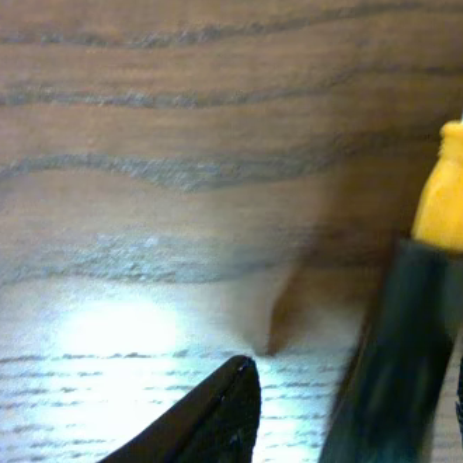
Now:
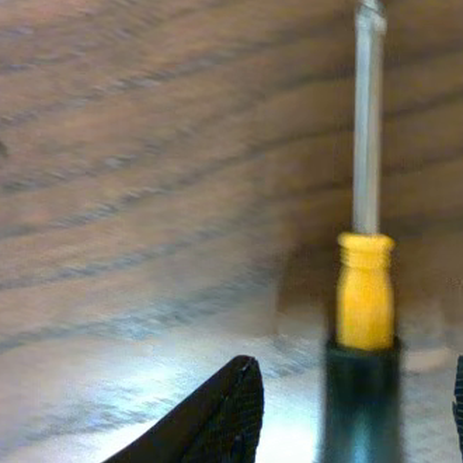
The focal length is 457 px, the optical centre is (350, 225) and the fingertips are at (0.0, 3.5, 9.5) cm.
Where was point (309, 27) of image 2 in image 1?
out of view
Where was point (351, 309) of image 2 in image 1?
[437, 202]
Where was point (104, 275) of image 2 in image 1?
[164, 111]
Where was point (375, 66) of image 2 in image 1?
out of view
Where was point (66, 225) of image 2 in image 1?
[135, 44]
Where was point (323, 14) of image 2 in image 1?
out of view
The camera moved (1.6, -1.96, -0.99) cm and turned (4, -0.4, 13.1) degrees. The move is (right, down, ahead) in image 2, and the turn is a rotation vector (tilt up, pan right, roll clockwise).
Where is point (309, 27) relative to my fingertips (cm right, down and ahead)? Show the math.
In image 1: out of view, so can't triangulate
Estimated depth: about 10.2 cm
Right of the camera = (x - centre x) * depth / focal length = (309 - 350) * 10.2 / 457 = -0.9 cm
Down from the camera = (y - centre y) * depth / focal length = (27 - 225) * 10.2 / 457 = -4.4 cm
From the fingertips = (right, down, depth) - fingertips = (-0.9, -4.4, 10.2) - (0.0, 3.5, 9.5) = (-0.9, -7.9, 0.7) cm
If I closed now, would that point be between the fingertips? no
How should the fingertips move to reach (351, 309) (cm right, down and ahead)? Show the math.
In image 1: (437, 202)
Lens distortion: small
Corrected for the turn = (437, 202) rotated by (-4, 0.4, -13.1) degrees = (436, 214)
Shift in y = 214 - 309 = -95 px
Pixels from centre = 214 - 225 = -11 px
Depth = (focal length * move down - pixels from centre * move ahead) / shift = (457 * (-1.96) - (-11) * (-0.99)) / (-95) = (-895.72 - 10.89) / (-95) = -906.61 / (-95) = 9.5 cm
Right of the camera = (x - centre x) * depth / focal length = (351 - 350) * 9.5 / 457 = 0.0 cm
Down from the camera = (y - centre y) * depth / focal length = (309 - 225) * 9.5 / 457 = 1.7 cm
From the fingertips = (right, down, depth) - fingertips = (0.0, 1.7, 9.5) - (0.0, 3.5, 9.5) = (0.0, -1.8, 0.0) cm
If I closed now, would that point be between the fingertips? maybe
